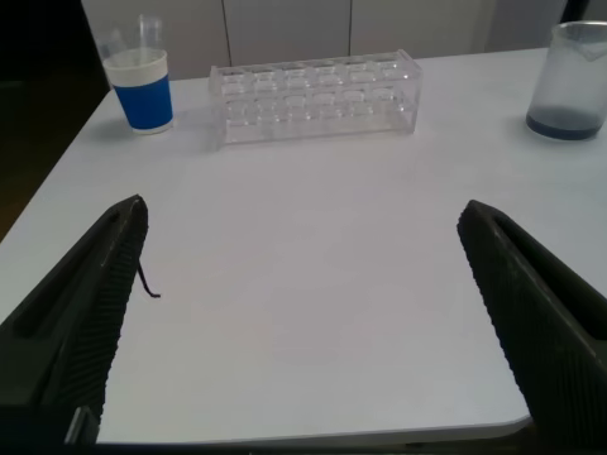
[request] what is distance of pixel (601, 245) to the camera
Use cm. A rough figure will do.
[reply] 35 centimetres
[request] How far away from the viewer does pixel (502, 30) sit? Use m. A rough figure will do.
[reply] 1.30 metres
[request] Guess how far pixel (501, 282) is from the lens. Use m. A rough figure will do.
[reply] 0.10 metres
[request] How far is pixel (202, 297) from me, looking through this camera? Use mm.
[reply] 313 millimetres
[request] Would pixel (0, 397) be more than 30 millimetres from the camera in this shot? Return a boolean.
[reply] true
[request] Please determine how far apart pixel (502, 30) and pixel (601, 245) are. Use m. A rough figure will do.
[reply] 1.19 metres
